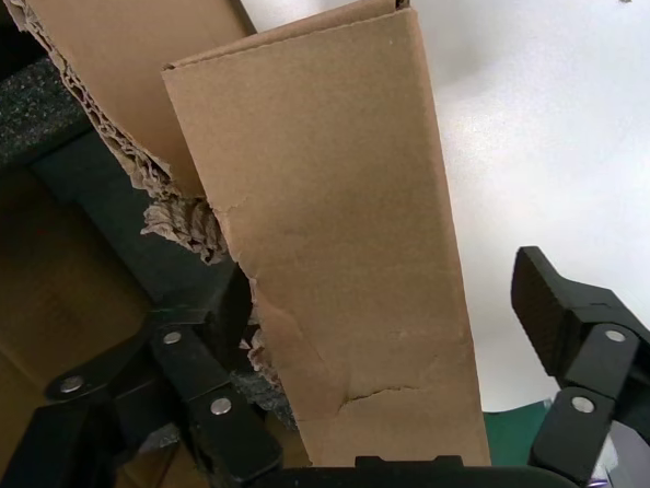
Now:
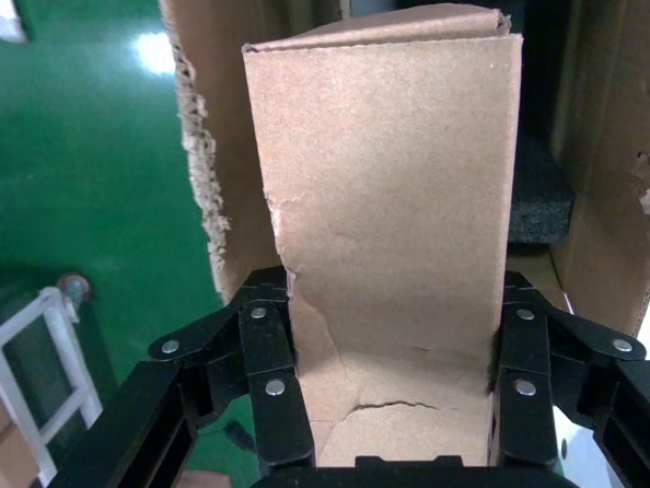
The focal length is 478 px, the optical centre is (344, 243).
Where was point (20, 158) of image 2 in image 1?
out of view
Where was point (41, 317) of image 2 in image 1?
out of view
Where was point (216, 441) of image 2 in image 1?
out of view
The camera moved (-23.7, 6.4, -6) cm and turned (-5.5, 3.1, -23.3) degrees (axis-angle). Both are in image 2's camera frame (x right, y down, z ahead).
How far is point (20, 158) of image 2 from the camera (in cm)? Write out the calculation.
Match in image 1: out of view, so can't triangulate
Estimated depth ≈ 132.2 cm
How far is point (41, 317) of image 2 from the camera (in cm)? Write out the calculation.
Match in image 1: out of view, so can't triangulate
Estimated depth ≈ 146.9 cm
